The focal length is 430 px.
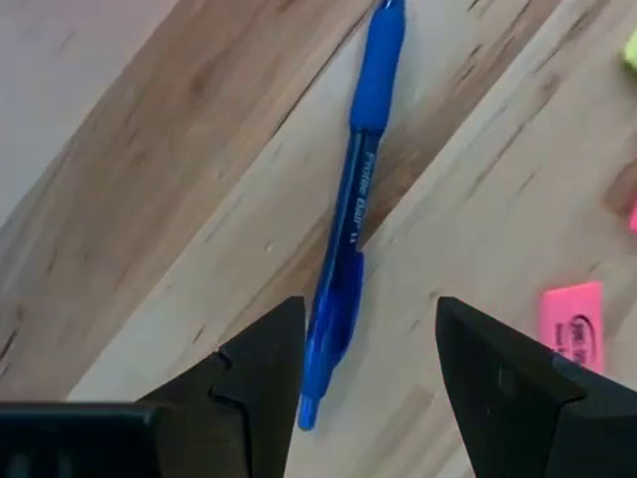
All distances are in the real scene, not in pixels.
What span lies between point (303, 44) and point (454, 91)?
0.05 meters

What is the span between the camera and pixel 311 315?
14.2 cm

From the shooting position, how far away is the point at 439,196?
142mm

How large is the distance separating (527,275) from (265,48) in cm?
11.6

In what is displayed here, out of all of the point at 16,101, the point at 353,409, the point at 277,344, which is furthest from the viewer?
the point at 353,409

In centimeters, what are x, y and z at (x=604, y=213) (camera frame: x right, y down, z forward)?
(10.3, -0.9, 15.0)

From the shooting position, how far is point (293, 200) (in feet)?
0.45

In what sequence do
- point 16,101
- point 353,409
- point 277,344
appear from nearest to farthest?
point 277,344, point 16,101, point 353,409

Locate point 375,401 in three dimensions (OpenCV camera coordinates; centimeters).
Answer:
(2.0, 5.7, 15.1)

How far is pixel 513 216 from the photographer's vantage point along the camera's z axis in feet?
0.48

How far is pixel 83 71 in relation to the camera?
125mm

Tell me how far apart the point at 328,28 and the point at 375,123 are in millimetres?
32

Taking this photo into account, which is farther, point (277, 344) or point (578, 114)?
point (578, 114)

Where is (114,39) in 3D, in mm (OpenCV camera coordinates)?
(-58, -56, 125)

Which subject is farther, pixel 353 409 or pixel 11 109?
pixel 353 409

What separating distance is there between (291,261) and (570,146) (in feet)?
0.34

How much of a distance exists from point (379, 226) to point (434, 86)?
4.8 centimetres

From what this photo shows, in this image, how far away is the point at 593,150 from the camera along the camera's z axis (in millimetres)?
146

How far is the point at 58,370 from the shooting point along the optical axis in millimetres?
137

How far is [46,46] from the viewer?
4.86 inches

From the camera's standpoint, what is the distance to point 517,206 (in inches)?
5.75

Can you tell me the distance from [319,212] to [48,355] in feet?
0.31

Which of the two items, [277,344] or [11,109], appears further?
[11,109]
